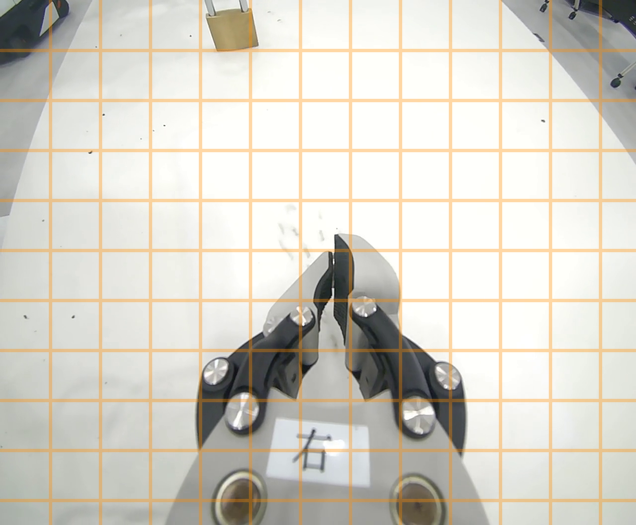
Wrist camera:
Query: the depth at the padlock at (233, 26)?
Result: Approximately 221 millimetres
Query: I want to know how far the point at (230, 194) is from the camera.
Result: Approximately 177 millimetres
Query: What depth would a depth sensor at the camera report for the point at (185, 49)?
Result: Approximately 246 millimetres
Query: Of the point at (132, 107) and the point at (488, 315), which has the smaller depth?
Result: The point at (488, 315)
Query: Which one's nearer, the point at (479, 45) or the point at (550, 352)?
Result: The point at (550, 352)
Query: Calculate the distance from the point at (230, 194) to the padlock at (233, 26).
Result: Approximately 186 millimetres
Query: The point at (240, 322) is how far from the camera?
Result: Approximately 144 millimetres
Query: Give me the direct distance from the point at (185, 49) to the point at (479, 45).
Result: Approximately 337 millimetres
